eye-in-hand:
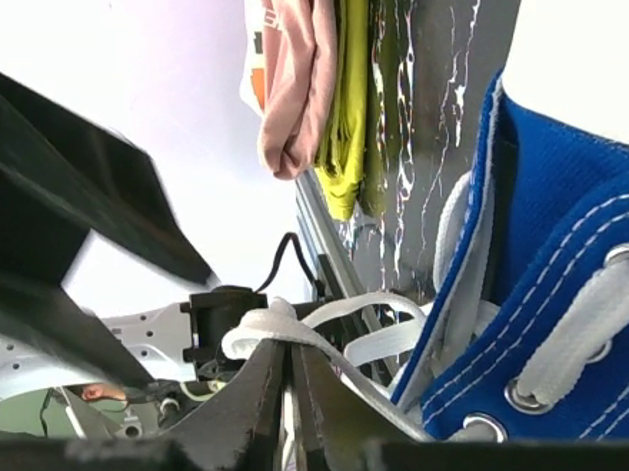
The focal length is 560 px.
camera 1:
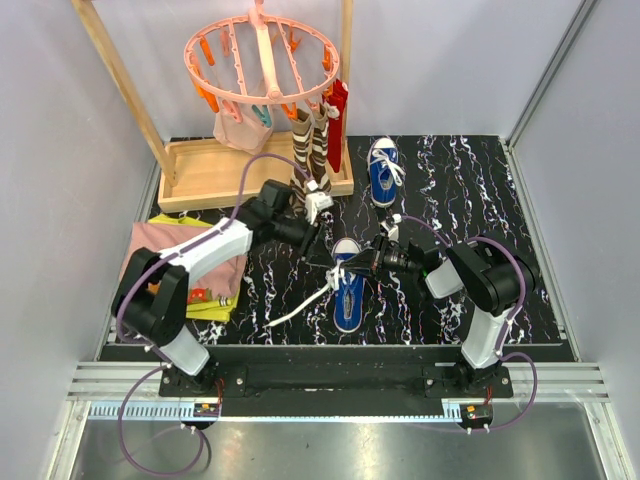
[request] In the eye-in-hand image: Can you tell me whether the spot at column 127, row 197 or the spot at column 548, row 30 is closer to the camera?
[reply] the spot at column 548, row 30
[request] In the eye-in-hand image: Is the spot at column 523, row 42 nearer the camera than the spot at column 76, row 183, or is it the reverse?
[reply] the spot at column 523, row 42
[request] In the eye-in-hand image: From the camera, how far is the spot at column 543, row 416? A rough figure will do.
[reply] ~11 cm
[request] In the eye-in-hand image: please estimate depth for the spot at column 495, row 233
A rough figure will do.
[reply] ~13 cm
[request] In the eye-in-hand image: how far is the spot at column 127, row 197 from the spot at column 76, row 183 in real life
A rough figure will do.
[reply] ~2 cm
